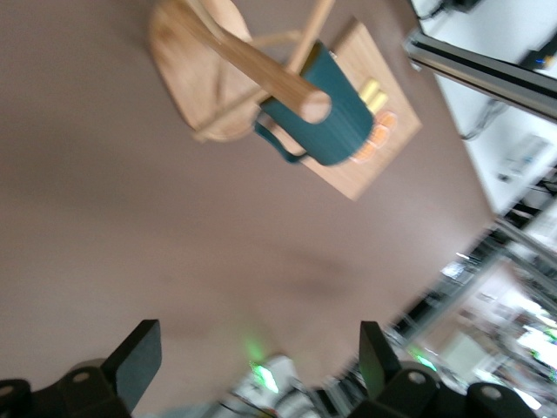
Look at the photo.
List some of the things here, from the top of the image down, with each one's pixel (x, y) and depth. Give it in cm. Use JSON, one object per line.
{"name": "wooden cutting board", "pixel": [359, 57], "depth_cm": 57.9}
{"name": "yellow food piece", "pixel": [380, 99], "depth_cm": 66.1}
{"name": "orange slice", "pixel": [387, 118], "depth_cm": 71.1}
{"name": "teal mug", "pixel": [349, 123], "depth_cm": 32.3}
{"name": "orange slice", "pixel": [380, 134], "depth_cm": 73.6}

